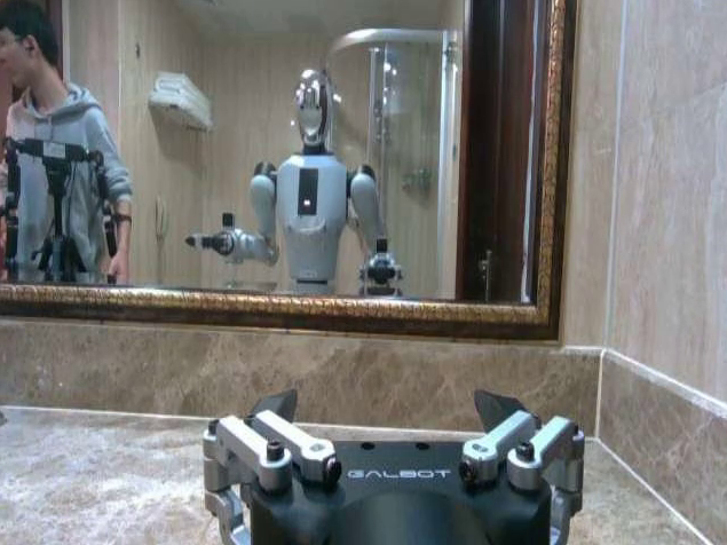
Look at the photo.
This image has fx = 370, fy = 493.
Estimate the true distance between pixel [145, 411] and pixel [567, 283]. 78.3 centimeters
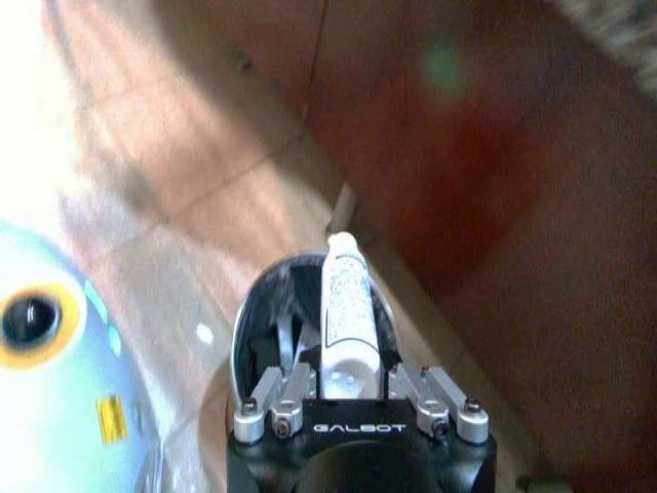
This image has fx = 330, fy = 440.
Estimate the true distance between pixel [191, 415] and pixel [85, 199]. 42.5 centimeters
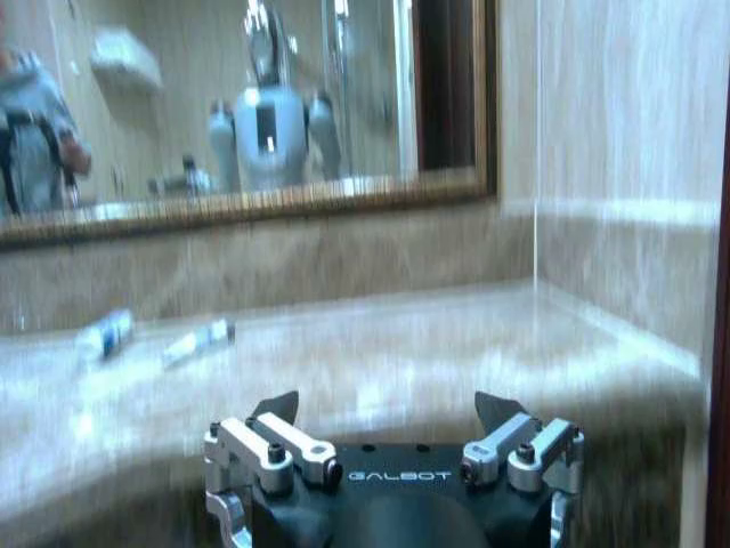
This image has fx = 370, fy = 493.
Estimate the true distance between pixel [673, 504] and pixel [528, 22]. 62.8 centimeters
